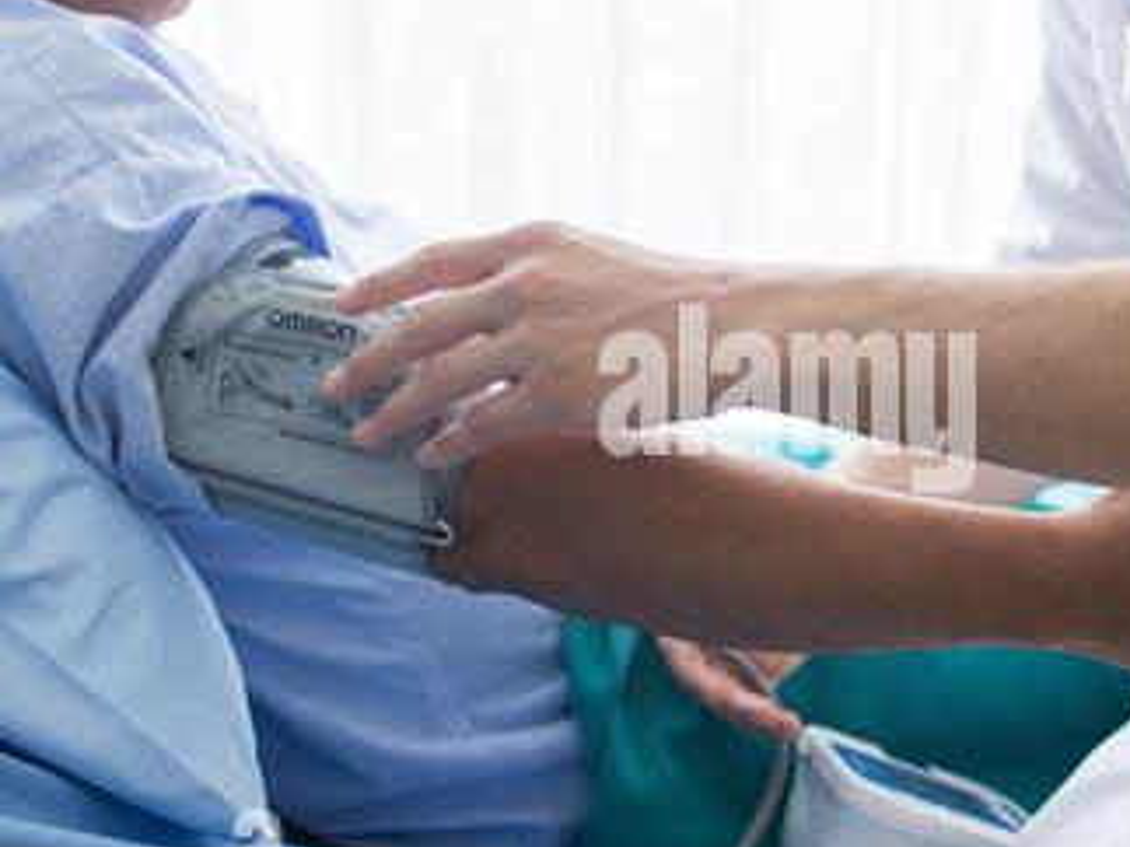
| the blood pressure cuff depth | 111 cm |
